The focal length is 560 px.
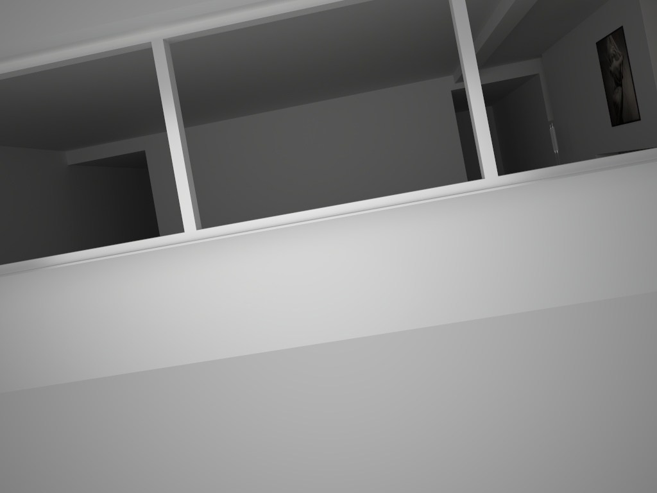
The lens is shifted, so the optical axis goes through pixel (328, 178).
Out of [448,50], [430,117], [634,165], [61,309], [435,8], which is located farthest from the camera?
[430,117]

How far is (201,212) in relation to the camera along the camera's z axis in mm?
9518

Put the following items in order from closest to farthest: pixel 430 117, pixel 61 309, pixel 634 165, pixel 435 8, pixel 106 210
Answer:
pixel 634 165 → pixel 61 309 → pixel 435 8 → pixel 430 117 → pixel 106 210

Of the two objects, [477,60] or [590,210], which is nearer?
[590,210]

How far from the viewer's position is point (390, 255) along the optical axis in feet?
12.7

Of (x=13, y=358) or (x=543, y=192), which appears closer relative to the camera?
(x=543, y=192)

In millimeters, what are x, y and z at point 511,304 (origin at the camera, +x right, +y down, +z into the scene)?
(1227, 843, 3784)

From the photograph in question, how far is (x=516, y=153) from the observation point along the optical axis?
11.4 m

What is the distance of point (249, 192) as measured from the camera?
372 inches

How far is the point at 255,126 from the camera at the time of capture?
943 centimetres

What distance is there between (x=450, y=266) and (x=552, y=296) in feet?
2.28

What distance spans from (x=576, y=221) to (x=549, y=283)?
0.45 metres

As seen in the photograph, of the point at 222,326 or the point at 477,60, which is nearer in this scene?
the point at 222,326

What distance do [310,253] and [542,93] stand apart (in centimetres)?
647

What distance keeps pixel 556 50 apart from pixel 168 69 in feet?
20.2

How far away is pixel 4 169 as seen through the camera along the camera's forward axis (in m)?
8.08

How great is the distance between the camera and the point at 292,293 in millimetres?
3932

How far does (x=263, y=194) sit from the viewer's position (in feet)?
30.9

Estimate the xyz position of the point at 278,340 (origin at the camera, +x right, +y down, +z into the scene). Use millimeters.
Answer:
(-352, 1129, 3943)

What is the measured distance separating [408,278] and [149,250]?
174 centimetres

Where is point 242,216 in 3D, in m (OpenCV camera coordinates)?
(-1.44, 0.62, 9.45)

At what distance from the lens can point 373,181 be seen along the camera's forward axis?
923cm

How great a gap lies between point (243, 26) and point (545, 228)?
2.42 metres
